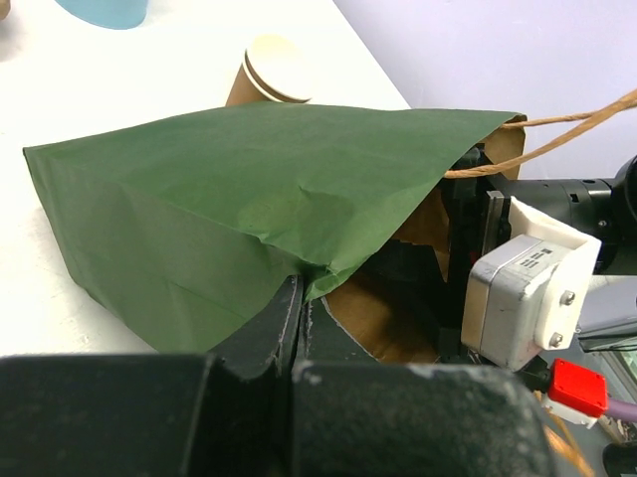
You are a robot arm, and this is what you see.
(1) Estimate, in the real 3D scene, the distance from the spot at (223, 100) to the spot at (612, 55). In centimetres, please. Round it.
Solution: about 57 cm
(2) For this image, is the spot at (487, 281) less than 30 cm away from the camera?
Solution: yes
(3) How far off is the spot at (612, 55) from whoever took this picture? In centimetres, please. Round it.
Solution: about 57 cm
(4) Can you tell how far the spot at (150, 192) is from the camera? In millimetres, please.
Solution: about 183 mm
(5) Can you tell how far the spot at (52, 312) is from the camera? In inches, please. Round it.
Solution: about 12 in
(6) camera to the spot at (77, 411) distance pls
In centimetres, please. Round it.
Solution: about 3 cm
